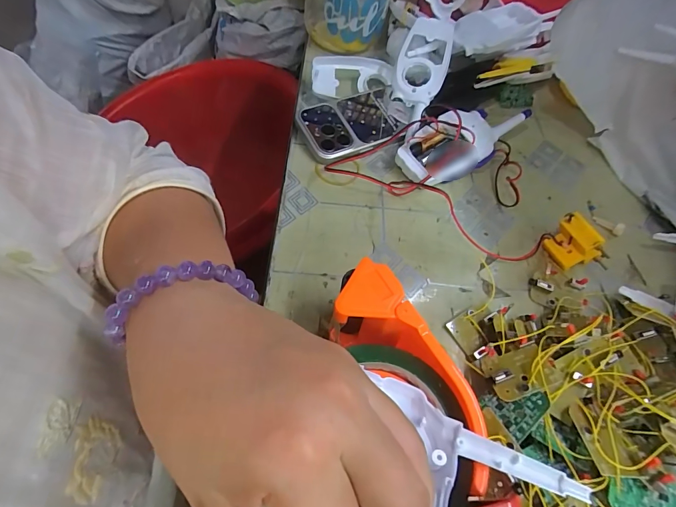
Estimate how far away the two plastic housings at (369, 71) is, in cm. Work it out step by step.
Endpoints: (311, 69), (448, 69)
Physical size ≈ 16.2 cm
Apparent size = 448 − 311 = 137 px
Focal length ≈ 370 px
Depth = focal length × physical size ÷ apparent size = 370 × 16.2 ÷ 137 = 43.8 cm
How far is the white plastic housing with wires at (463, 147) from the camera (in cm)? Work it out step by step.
Endpoints: (398, 166), (531, 111)
Physical size ≈ 15.6 cm
Apparent size = √((531 − 398)² + (166 − 111)²) = 144 px
Depth = focal length × physical size ÷ apparent size = 370 × 15.6 ÷ 144 = 40.1 cm
